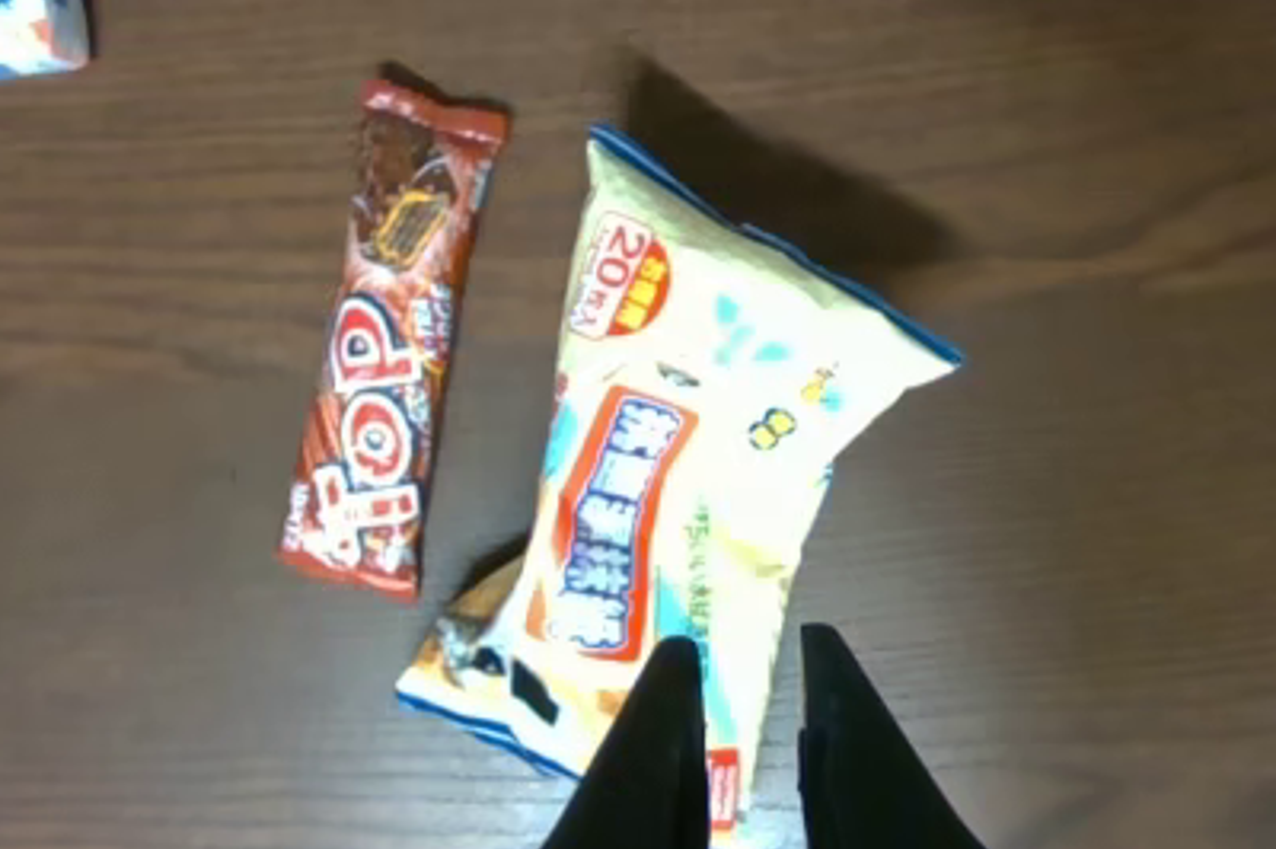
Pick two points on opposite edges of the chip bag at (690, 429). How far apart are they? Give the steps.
Physical size: about 19.4 cm
Edge pixels: (537, 760), (777, 242)
Size in pixels = sqrt((777 - 537)^2 + (760 - 242)^2) = 571 px
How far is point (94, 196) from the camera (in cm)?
37.8
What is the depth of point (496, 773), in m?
0.380
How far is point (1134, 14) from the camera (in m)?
0.370
